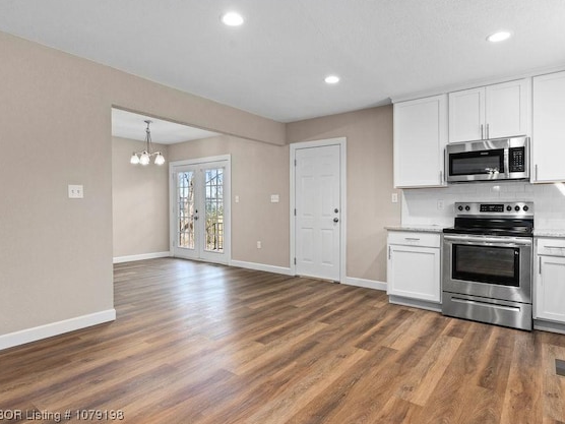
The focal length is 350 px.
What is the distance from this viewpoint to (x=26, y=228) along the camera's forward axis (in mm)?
2941

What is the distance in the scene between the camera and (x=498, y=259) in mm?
3344

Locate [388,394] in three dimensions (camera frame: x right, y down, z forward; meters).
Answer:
(0.66, 1.12, 2.14)

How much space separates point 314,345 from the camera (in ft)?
9.46

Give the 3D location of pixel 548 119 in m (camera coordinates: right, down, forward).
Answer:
(2.57, -0.89, 3.30)

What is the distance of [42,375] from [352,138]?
427 cm

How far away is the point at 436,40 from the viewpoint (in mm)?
2813

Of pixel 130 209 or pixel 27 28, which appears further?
pixel 130 209

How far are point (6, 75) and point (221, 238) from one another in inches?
182

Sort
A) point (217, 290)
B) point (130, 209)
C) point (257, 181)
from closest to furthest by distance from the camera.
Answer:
1. point (217, 290)
2. point (257, 181)
3. point (130, 209)

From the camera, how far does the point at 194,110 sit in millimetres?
4200

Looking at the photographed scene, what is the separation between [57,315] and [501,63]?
4.66m

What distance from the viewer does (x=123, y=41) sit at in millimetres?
2891

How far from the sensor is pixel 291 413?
1952mm

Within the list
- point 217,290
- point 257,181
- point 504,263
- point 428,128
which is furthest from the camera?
point 257,181

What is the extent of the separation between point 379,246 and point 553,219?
195 centimetres

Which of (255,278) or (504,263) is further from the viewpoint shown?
(255,278)

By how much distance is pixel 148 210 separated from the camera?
7755mm

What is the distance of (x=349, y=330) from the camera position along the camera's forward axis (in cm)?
320

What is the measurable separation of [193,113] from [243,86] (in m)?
0.70

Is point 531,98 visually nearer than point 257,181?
Yes

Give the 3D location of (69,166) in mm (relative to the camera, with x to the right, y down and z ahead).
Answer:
(-1922, -414, 3187)

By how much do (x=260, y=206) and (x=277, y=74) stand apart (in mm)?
2942
